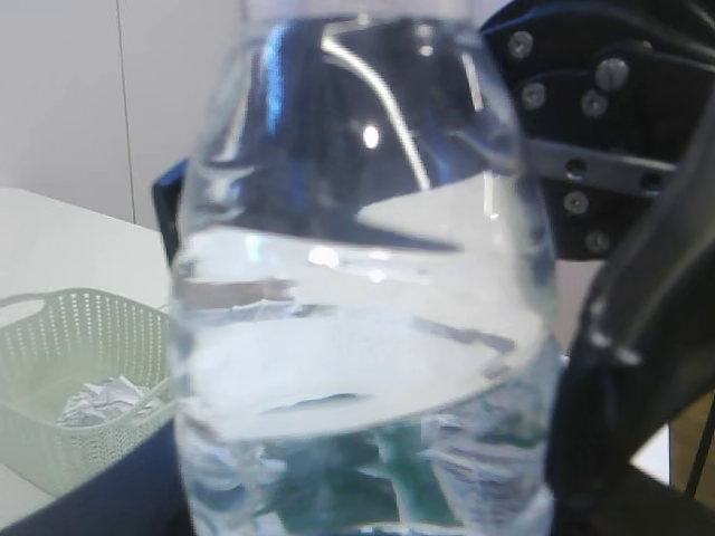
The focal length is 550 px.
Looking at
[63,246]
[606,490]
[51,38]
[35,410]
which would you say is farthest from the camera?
[51,38]

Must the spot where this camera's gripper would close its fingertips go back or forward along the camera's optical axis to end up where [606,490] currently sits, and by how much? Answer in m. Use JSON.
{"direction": "back", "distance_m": 0.050}

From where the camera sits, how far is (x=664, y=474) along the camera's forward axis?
523mm

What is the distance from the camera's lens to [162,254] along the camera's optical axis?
0.856m

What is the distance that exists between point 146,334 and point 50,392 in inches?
4.22

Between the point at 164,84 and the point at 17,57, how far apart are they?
355 millimetres

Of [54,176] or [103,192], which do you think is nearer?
[54,176]

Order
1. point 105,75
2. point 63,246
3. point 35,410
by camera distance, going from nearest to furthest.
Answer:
point 35,410 → point 63,246 → point 105,75

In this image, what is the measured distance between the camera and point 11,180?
1081mm

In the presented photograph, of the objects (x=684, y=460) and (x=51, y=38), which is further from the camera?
(x=684, y=460)

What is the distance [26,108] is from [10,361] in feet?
2.427

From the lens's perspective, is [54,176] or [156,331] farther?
[54,176]

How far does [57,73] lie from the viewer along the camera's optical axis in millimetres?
1101

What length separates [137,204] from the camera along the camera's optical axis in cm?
137.0

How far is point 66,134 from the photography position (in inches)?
45.42

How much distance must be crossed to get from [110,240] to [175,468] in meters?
0.894

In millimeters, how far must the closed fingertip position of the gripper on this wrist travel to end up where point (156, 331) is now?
461

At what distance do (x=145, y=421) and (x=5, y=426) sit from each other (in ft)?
0.333

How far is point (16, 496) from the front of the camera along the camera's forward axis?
0.428 metres

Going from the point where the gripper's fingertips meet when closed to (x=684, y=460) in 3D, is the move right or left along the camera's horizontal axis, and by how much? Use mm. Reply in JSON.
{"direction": "right", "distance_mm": 993}

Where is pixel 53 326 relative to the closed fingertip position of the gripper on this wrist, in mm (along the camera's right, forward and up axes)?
(-302, 425, -44)

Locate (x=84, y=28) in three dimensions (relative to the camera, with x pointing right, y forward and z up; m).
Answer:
(-0.556, 1.125, 0.449)

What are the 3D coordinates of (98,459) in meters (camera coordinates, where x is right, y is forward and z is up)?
(-0.183, 0.391, -0.148)

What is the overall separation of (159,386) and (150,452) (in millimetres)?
357

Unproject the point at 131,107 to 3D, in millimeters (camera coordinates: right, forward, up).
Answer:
(-524, 1275, 327)

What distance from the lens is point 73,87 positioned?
3.740 ft

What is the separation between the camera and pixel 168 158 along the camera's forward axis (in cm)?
141.1
